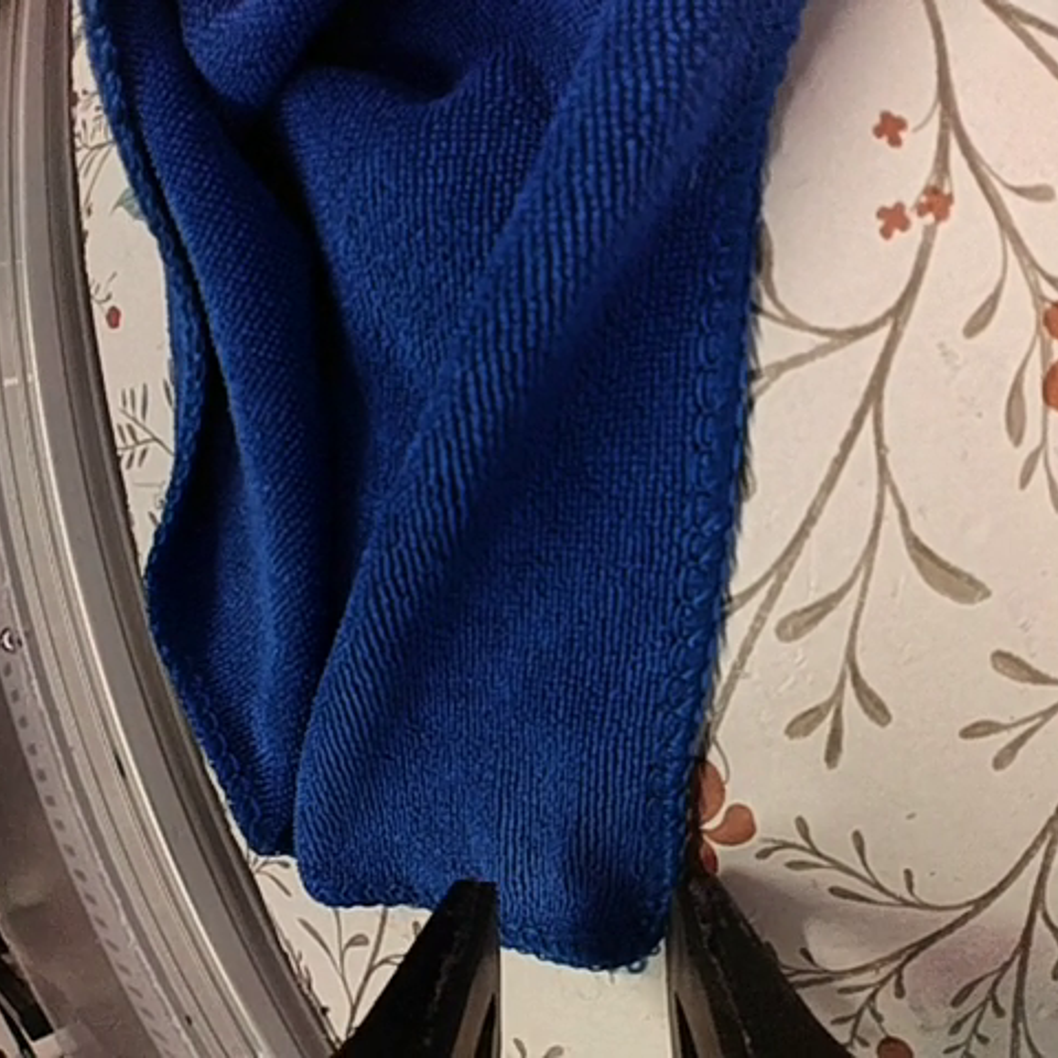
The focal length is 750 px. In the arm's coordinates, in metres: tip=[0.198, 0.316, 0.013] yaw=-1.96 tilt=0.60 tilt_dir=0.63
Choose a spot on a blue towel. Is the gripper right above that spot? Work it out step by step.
Blue towel: pixel (455, 225)
Spot straight below the gripper: (599, 892)
Error right in the picture ≈ -0.015 m
Error up in the picture ≈ 0.090 m
Picture right, in the arm's axes = (cos(yaw), sin(yaw)) = (cos(-1.96), sin(-1.96)) = (-0.379, -0.925)
Picture up, in the arm's axes = (-sin(yaw), cos(yaw)) = (0.925, -0.379)
Move = error right × picture right + error up × picture up = -0.015 × (-0.379, -0.925) + 0.090 × (0.925, -0.379) = (0.089, -0.020) m
Goal = tip + move = (0.198, 0.316) + (0.089, -0.020) = (0.287, 0.296) m
Length of the move = √(0.089² + (-0.020)²) = 0.091 m
Lined up (within 0.02 m)? 0.091 ≥ 0.02, so no
